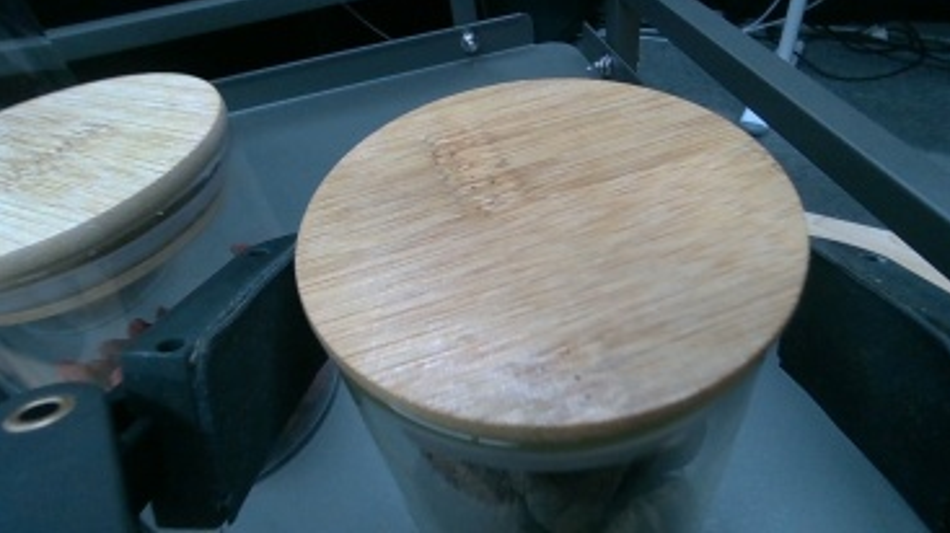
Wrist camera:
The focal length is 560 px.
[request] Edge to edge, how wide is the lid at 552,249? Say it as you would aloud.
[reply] sixty-two millimetres
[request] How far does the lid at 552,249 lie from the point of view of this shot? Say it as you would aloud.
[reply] seventy millimetres
